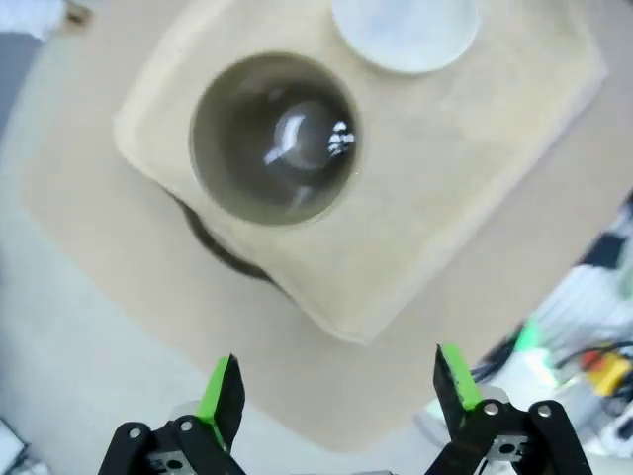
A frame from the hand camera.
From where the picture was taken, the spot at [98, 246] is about 0.37 metres away.
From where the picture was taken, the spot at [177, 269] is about 0.37 metres away.
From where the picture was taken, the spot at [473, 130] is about 0.29 metres away.
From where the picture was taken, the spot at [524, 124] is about 0.28 metres away.
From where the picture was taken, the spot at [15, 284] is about 1.49 metres away.
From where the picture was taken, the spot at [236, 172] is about 0.22 metres away.
